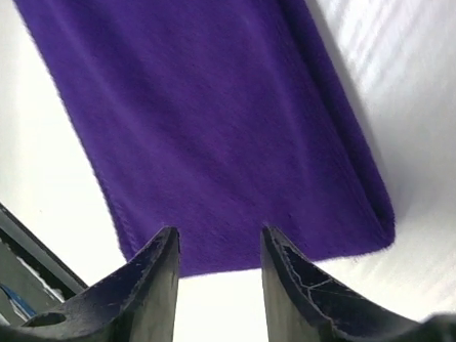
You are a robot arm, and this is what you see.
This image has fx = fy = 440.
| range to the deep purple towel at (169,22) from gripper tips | 9.0 centimetres |
